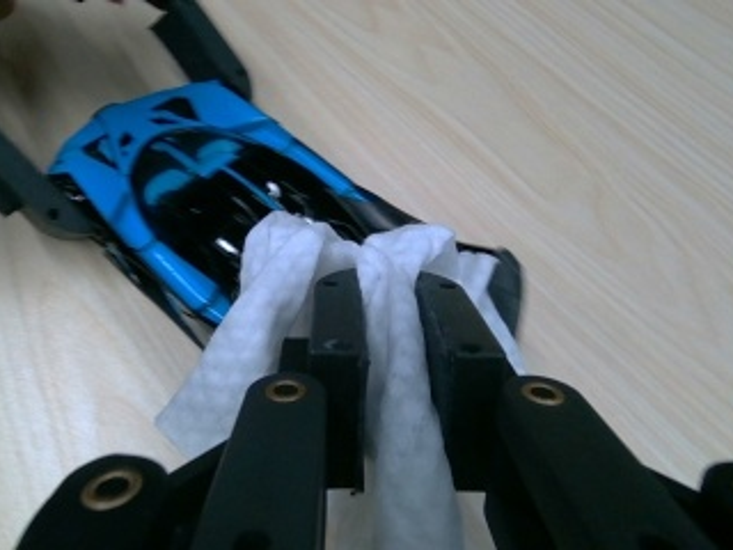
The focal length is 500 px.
The car at (182, 182) is less than 10 in from camera, true?
Yes.

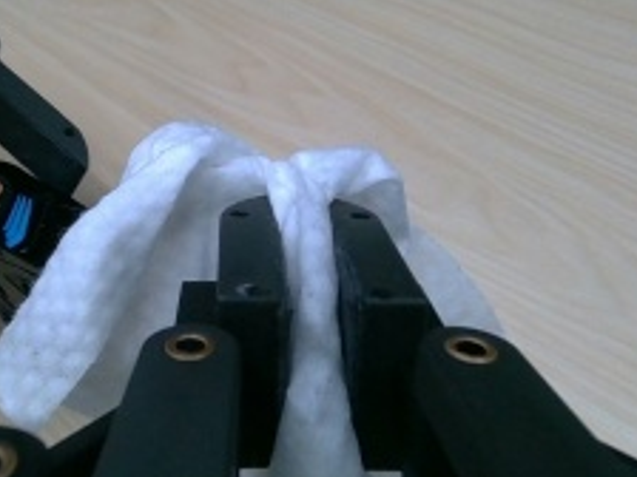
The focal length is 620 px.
The wipe at (100, 273) is less than 1 in from camera, true?
No.

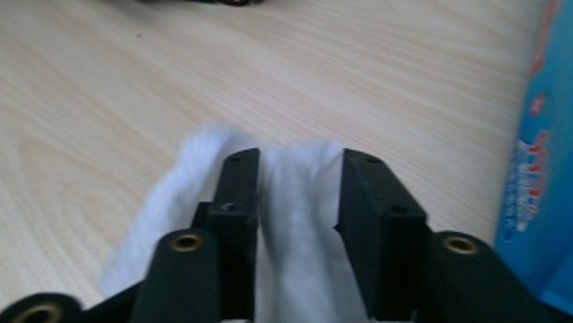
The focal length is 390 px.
The white wipe at (295, 293) is less than 2 in from camera, true?
No.

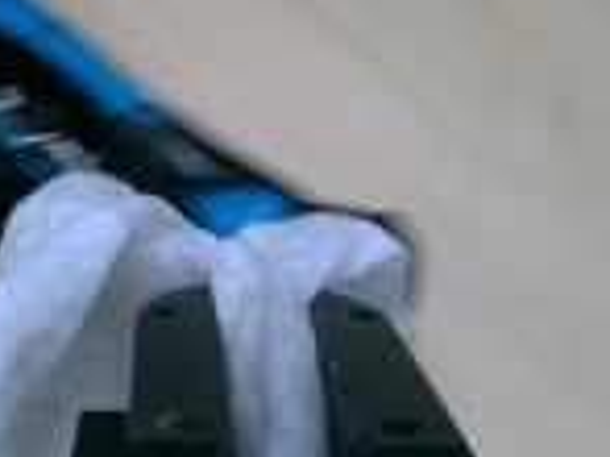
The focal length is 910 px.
The white wipe at (2, 400) is less than 1.8 in from camera, true?
No.

